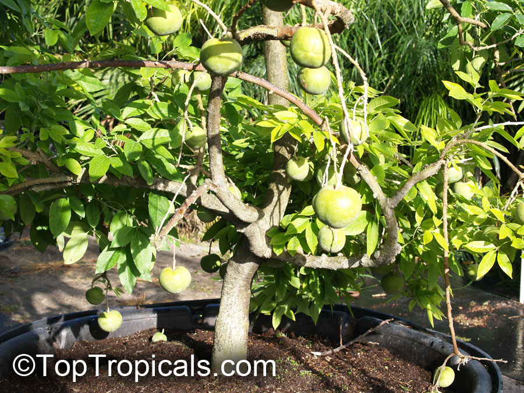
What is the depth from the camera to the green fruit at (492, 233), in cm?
122.5
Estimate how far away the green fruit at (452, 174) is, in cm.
132.3
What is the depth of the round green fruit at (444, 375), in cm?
129.4
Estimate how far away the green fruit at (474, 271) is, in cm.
151.8
